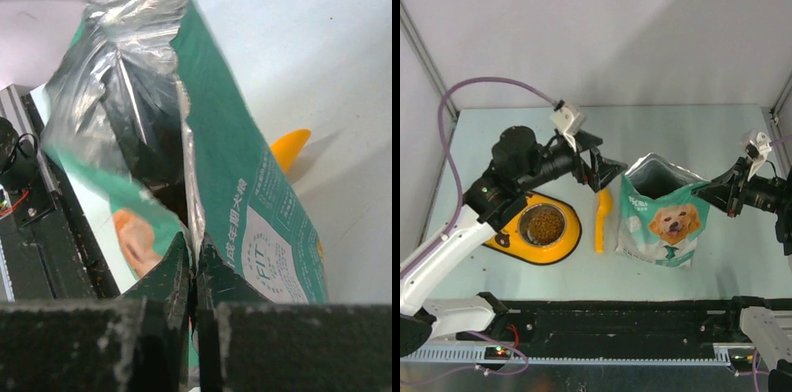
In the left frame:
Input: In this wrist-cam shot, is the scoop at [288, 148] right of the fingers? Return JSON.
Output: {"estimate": true}
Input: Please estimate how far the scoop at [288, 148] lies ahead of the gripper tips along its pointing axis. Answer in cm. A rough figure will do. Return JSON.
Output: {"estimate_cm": 28}
